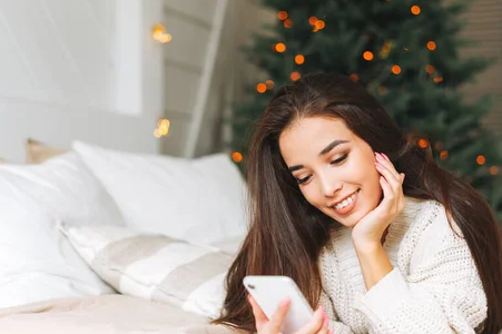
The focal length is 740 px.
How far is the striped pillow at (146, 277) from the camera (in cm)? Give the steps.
Edges: (60, 228), (226, 274)
Actual size: about 37.4 cm
Size in pixels = sqrt((226 - 60)^2 + (274 - 228)^2) = 172 px
Depth = focal length * actual size / size in pixels = 740 * 37.4 / 172 = 160.9 cm
